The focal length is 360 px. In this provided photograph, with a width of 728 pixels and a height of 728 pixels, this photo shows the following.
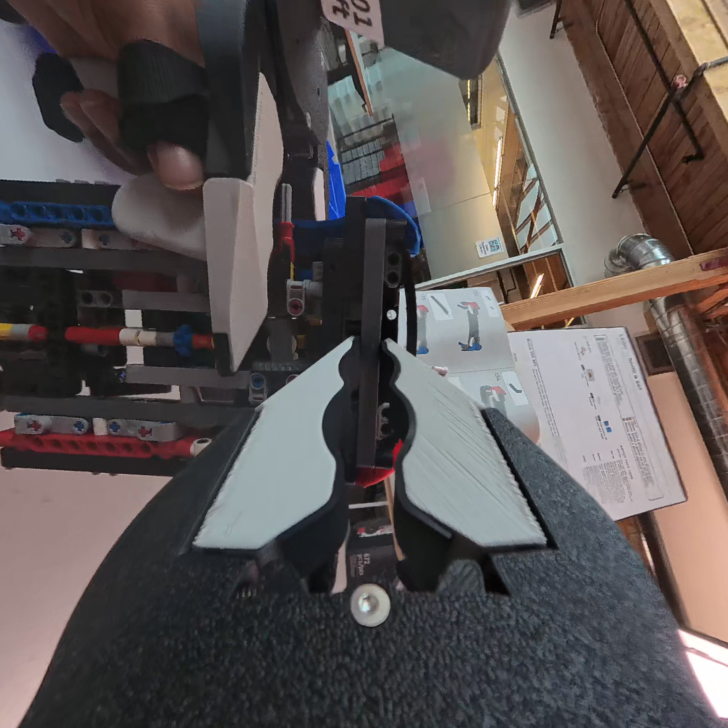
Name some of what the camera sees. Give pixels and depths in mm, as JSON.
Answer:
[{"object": "thin black beam", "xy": [371, 351], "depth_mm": 137}]

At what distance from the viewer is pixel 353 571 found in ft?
1.968

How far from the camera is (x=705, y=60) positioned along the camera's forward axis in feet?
8.727

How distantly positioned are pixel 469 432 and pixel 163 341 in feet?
0.408

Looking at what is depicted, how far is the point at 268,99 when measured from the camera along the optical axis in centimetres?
13.1

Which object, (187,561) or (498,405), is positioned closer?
(187,561)

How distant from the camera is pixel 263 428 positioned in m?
0.090

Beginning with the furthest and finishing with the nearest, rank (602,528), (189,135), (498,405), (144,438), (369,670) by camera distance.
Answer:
(498,405) → (144,438) → (189,135) → (602,528) → (369,670)

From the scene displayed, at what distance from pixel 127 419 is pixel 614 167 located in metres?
5.293

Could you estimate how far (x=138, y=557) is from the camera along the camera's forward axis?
0.201ft

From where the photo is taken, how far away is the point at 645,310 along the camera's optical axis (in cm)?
351.0

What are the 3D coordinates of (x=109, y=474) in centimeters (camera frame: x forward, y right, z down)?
(26.2, -18.4, 8.1)

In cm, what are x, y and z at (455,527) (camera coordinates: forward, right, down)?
(6.5, 1.7, 3.1)

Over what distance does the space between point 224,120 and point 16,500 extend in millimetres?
238

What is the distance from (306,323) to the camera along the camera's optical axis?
15.3 cm

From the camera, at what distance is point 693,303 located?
275.4cm

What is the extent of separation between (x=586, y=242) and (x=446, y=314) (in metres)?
4.275

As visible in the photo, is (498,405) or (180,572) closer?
(180,572)
